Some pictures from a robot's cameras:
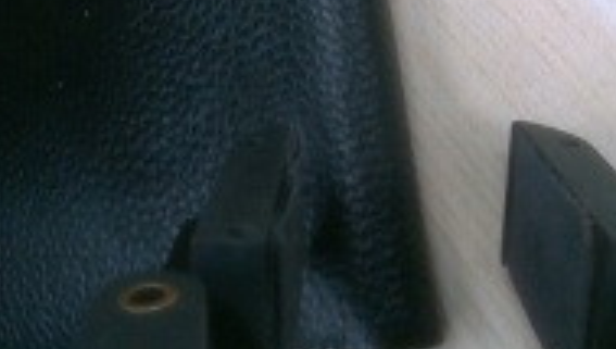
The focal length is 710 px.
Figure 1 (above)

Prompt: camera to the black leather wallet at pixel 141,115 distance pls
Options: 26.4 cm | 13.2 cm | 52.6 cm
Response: 13.2 cm

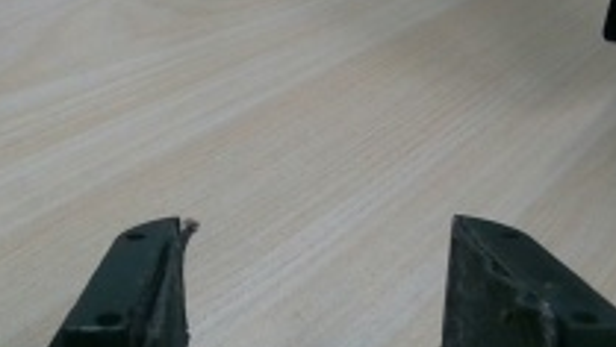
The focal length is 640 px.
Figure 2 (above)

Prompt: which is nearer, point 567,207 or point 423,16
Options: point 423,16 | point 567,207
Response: point 567,207

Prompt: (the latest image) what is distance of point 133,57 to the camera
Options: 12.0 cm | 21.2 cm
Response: 21.2 cm

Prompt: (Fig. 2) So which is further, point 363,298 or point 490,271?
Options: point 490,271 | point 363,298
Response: point 363,298

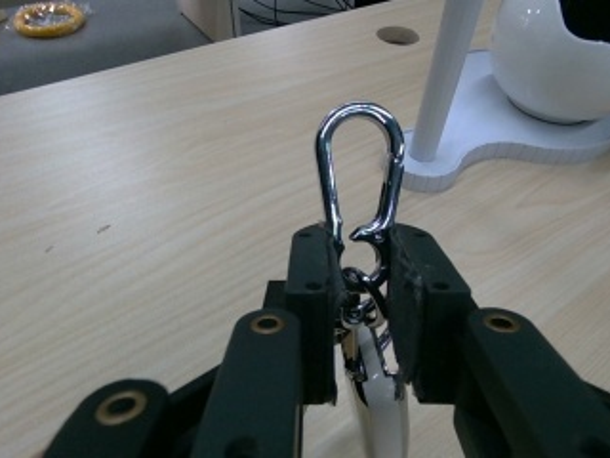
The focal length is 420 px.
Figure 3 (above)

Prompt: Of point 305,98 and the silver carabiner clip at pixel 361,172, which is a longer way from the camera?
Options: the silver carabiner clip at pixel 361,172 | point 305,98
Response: point 305,98

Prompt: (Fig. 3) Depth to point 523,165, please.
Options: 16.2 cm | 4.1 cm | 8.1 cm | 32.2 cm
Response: 32.2 cm

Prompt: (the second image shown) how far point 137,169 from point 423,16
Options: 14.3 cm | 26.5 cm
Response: 14.3 cm

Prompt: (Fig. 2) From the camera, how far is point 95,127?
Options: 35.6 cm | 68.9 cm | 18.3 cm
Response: 18.3 cm

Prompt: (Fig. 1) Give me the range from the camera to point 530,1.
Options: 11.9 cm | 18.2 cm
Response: 11.9 cm

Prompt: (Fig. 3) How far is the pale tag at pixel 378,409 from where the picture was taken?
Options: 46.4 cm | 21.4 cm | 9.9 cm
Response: 9.9 cm

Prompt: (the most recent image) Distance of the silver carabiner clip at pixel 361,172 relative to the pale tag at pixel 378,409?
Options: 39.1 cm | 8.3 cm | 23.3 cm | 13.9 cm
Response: 23.3 cm

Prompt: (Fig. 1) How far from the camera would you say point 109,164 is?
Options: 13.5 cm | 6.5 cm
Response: 13.5 cm

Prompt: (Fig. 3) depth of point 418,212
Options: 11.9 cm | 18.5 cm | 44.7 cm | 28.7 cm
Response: 28.7 cm

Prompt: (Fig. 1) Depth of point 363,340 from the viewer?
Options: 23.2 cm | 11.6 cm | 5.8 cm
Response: 11.6 cm

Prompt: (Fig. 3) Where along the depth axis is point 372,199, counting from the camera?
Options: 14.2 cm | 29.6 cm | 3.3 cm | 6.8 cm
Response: 29.6 cm

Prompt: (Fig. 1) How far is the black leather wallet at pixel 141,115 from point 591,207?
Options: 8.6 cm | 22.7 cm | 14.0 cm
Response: 8.6 cm

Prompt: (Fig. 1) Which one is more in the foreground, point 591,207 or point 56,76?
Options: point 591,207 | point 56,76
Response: point 591,207

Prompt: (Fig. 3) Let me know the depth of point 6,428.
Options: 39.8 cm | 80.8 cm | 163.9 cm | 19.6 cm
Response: 19.6 cm

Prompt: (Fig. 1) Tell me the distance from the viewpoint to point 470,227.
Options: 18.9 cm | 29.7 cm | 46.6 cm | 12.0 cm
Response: 12.0 cm

